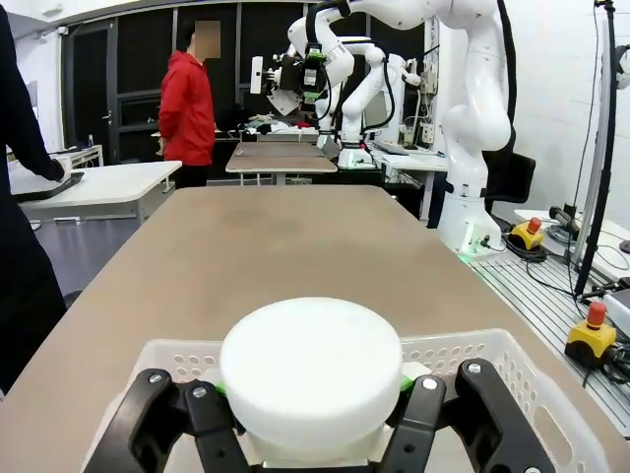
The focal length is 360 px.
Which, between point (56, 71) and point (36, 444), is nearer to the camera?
point (36, 444)

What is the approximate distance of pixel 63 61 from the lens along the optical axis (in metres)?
3.698

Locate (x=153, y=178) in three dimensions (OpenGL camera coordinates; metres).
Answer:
(-0.554, 0.222, -1.126)

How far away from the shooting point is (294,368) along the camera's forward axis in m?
0.093

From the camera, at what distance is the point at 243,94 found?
4.367 metres

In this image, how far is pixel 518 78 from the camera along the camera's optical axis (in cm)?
283.8

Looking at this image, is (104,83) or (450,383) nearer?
(450,383)

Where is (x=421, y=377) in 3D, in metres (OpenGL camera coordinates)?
(0.034, -0.042, -0.103)

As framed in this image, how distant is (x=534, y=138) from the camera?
2773 millimetres

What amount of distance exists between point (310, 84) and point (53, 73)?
516.2cm

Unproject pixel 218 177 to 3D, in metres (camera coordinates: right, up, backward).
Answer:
(-1.291, 0.880, -4.616)

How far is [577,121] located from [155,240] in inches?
120.34

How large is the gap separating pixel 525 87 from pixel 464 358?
352.5 cm

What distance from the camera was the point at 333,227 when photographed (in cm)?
69.6

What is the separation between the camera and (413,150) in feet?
8.517

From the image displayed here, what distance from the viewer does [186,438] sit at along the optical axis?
235 millimetres

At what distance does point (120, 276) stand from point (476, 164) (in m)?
0.842

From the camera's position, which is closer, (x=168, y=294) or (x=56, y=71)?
(x=168, y=294)

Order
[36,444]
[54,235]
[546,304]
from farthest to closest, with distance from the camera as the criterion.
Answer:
[54,235] > [546,304] > [36,444]

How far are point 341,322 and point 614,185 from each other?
2880mm

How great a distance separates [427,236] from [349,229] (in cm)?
15.3

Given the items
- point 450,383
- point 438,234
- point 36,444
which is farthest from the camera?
point 438,234

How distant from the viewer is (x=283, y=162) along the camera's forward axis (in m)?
2.009
